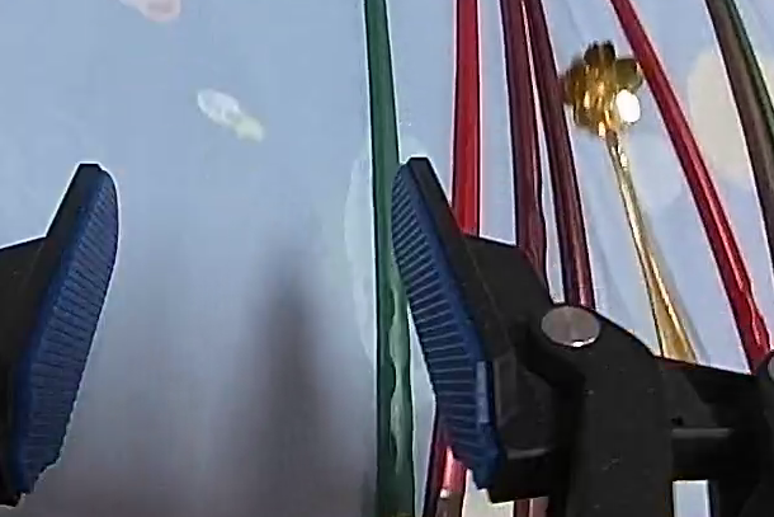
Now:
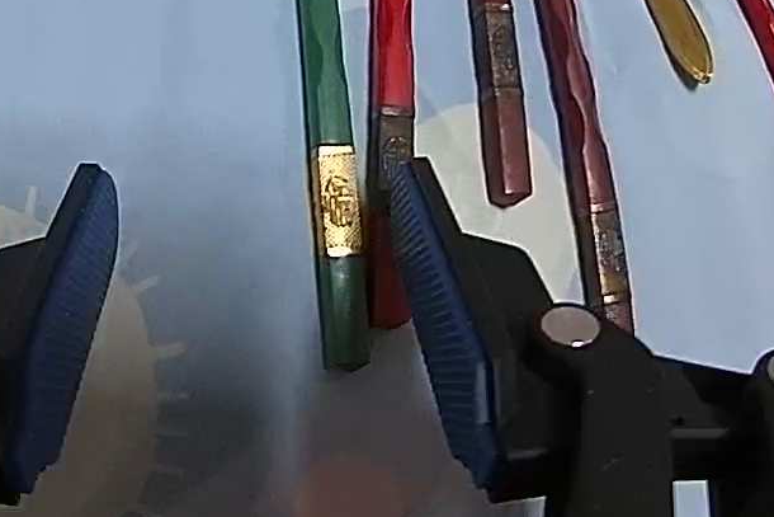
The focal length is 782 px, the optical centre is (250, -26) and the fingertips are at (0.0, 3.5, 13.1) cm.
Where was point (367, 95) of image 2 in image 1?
[428, 477]
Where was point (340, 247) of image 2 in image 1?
out of view
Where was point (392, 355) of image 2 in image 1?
out of view
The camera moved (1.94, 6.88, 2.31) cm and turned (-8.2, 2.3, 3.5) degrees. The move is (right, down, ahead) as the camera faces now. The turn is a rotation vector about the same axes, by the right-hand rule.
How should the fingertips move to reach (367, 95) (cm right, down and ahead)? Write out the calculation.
Match in image 1: (428, 477)
Lens distortion: too large to triangulate
Estimated depth ~ 14.7 cm
Right of the camera = (x - centre x) * depth / focal length = (367 - 250) * 14.7 / 782 = 2.2 cm
Down from the camera = (y - centre y) * depth / focal length = (95 - (-26)) * 14.7 / 782 = 2.3 cm
From the fingertips = (right, down, depth) - fingertips = (2.2, 2.3, 14.7) - (0.0, 3.5, 13.1) = (2.2, -1.2, 1.6) cm
Would the fingertips close on that exact spot? no
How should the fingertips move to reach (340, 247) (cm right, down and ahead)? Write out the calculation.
Match in image 1: out of view, so can't triangulate
Estimated depth ~ 13.0 cm
Right of the camera ~ 1.6 cm
Down from the camera ~ 4.7 cm
From the fingertips = (right, down, depth) - fingertips = (1.6, 4.7, 13.0) - (0.0, 3.5, 13.1) = (1.6, 1.2, -0.1) cm
Would the fingertips close on that exact spot? maybe
